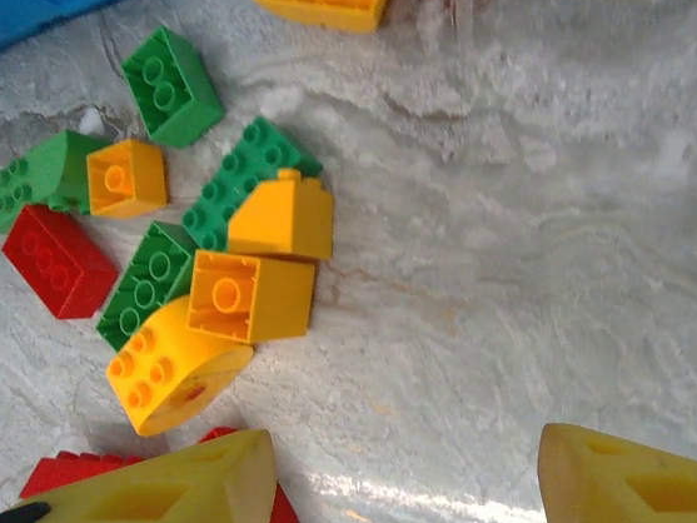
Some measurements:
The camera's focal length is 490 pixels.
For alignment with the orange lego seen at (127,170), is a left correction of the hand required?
Yes

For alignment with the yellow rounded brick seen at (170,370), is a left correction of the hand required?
Yes

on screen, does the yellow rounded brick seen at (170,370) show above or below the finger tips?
Above

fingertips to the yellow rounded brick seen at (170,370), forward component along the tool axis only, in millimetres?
91 mm

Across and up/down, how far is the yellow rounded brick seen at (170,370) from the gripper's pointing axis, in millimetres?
Left by 94 mm, down by 50 mm

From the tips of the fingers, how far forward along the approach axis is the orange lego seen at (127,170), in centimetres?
17 cm

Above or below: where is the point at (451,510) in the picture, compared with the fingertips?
Below

